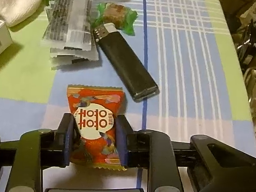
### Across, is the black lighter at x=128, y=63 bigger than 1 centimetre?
yes

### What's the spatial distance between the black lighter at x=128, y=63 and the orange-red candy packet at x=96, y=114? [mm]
Best guess: 71 millimetres.

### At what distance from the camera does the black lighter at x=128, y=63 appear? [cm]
It's roughly 20 centimetres from the lens.

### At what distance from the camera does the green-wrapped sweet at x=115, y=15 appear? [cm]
Looks like 24 centimetres.

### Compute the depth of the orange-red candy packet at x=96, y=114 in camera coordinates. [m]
0.14 metres or so.

